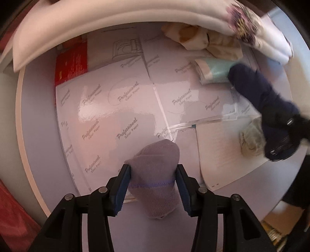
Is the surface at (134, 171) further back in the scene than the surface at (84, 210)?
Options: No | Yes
Yes
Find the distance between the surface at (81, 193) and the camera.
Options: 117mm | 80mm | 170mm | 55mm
170mm
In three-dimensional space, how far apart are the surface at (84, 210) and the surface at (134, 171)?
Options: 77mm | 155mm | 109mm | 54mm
77mm
